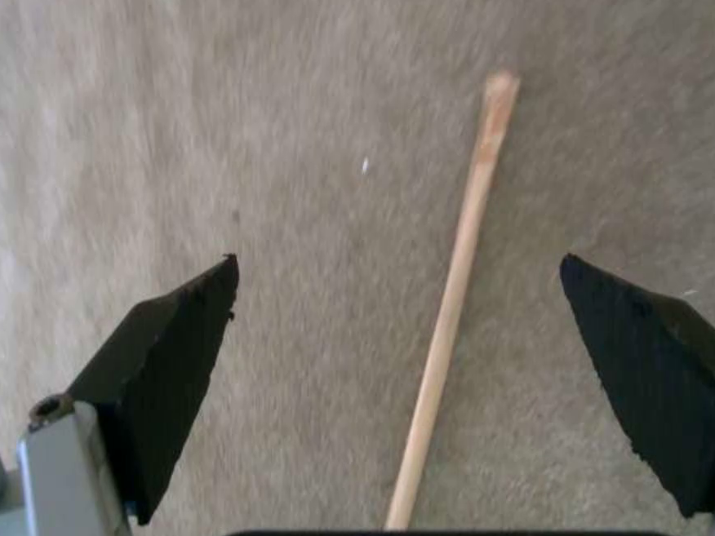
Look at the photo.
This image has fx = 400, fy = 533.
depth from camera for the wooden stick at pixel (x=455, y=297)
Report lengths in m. 0.231 m
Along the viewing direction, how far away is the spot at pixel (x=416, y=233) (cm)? 24.6 cm
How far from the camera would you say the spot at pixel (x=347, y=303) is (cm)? 26.3 cm
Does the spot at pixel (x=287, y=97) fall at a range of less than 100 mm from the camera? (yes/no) no
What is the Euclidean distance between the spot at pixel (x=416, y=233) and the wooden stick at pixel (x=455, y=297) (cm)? 3.9 cm
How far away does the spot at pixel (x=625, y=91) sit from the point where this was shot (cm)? 20.3 cm
